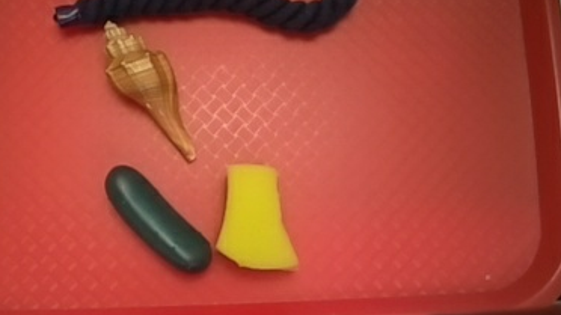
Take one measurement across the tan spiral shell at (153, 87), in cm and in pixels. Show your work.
Physical size ≈ 2.8 cm
Edge pixels: (138, 103), (173, 68)
Size in pixels = √((173 - 138)² + (103 - 68)²) = 49 px
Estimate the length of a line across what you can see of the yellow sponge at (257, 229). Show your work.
Physical size ≈ 5.7 cm
Edge pixels: (257, 165), (257, 269)
Size in pixels = 269 - 165 = 104 px
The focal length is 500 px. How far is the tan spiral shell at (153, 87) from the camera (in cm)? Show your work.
Depth = focal length · physical size / size in pixels = 500 · 2.8 / 49 = 28.6 cm
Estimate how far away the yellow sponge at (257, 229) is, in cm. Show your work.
Depth = focal length · physical size / size in pixels = 500 · 5.7 / 104 = 27.4 cm
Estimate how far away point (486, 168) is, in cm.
28.9
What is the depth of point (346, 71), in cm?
29.0
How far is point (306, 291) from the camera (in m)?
0.282
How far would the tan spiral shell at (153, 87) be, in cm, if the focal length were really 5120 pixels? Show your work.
Depth = focal length · physical size / size in pixels = 5120 · 2.8 / 49 = 292.6 cm
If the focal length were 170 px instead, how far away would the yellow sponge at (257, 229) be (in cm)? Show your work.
Depth = focal length · physical size / size in pixels = 170 · 5.7 / 104 = 9.3 cm
